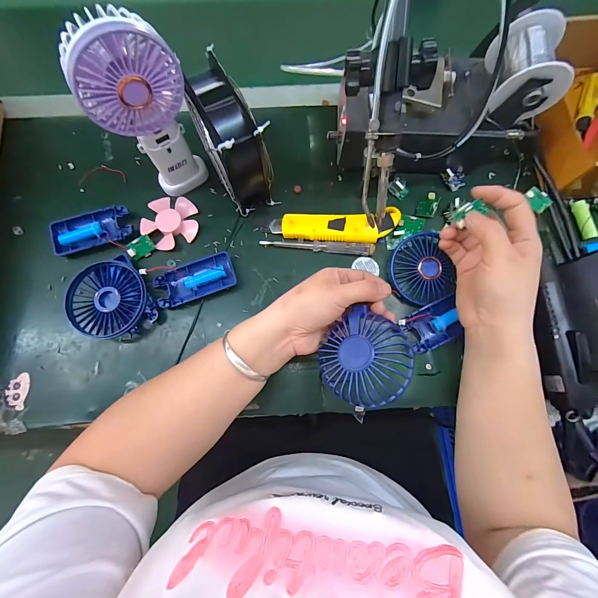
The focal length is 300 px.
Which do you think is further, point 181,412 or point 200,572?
point 181,412

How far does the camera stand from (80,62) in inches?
8.62

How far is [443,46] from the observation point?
530mm

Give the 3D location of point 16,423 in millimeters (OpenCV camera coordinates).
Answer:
(-310, 136, 323)

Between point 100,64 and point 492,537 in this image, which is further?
point 492,537

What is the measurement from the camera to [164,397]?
0.282 metres

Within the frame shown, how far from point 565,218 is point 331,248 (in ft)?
0.957

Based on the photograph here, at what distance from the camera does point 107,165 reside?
399mm

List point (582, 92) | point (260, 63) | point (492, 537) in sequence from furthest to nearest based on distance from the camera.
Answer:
point (260, 63)
point (582, 92)
point (492, 537)

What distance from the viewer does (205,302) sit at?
0.359 meters

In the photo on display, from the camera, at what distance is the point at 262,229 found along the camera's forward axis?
0.380 m

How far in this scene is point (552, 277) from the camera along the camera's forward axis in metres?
0.337

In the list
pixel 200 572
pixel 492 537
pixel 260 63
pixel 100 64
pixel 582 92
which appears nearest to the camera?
pixel 200 572

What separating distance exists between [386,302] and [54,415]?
1.303 feet

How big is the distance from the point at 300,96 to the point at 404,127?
0.176 m

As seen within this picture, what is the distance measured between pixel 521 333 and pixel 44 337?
499 mm

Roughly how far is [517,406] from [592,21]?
1.837ft

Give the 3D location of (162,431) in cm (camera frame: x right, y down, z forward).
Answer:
(-12.7, 12.2, 27.5)

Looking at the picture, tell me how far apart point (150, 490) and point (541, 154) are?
57.7 cm

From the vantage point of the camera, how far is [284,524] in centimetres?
22.7

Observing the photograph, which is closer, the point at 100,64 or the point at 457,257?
the point at 100,64

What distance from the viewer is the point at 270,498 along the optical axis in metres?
0.241

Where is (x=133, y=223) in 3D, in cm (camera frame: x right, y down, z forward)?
(-20.7, -9.4, 37.1)
